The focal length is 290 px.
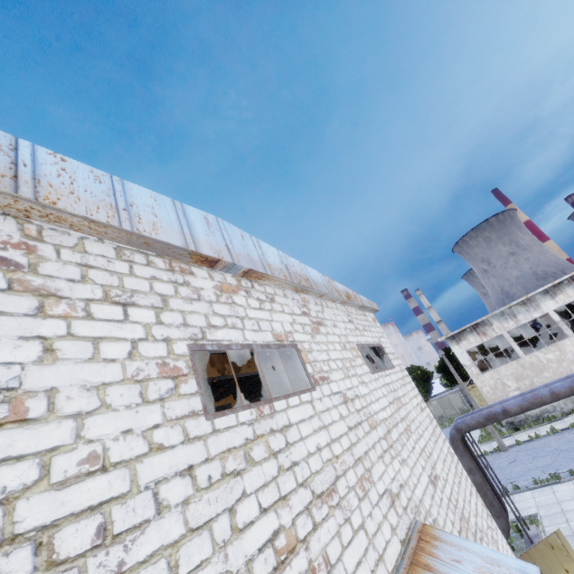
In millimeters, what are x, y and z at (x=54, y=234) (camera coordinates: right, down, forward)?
(-2726, -613, 3395)

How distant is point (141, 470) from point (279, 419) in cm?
225

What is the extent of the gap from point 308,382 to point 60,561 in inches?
173

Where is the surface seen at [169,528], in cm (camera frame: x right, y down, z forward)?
(-107, 220, 263)

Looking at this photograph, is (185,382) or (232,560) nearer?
(232,560)

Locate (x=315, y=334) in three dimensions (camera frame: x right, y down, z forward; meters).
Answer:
(0.71, 1.19, 7.32)

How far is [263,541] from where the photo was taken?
3.24 meters

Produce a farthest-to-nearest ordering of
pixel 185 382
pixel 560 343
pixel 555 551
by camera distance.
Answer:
pixel 560 343, pixel 555 551, pixel 185 382

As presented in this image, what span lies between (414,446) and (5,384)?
9.09 metres

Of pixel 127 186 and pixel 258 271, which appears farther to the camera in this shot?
pixel 258 271

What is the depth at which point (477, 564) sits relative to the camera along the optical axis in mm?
4896

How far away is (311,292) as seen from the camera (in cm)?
835

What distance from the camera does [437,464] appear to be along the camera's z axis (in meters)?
8.81

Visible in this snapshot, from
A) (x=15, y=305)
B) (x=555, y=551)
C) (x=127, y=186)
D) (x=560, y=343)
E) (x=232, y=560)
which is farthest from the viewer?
(x=560, y=343)

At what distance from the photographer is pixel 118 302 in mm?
3542

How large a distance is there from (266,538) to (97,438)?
7.23ft

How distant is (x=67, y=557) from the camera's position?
2068 millimetres

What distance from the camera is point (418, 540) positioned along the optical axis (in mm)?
5405

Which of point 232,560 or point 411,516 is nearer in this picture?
point 232,560

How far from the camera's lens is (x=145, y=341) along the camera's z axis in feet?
11.6

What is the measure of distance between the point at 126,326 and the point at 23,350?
3.22 feet

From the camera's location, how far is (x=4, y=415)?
7.31 ft

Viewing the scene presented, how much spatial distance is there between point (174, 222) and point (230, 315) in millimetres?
1825
